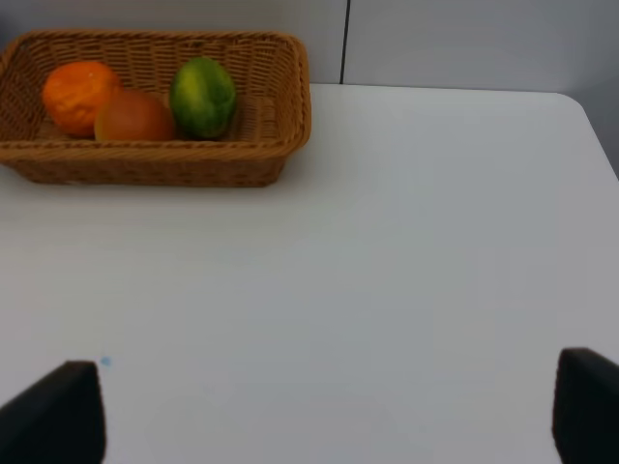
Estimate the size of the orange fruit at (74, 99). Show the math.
True size ≈ 7.0 cm
Endpoints: (58, 126), (97, 62)
Size in pixels = √((97 - 58)² + (126 - 62)²) = 75 px
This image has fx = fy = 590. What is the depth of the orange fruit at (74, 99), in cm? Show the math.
Depth = focal length × true size / size in pixels = 590 × 7.0 / 75 = 55.1 cm
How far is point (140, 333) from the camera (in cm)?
43.4
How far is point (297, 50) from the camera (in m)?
0.580
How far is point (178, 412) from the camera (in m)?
0.395
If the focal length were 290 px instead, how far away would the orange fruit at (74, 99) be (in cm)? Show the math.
Depth = focal length × true size / size in pixels = 290 × 7.0 / 75 = 27.1 cm
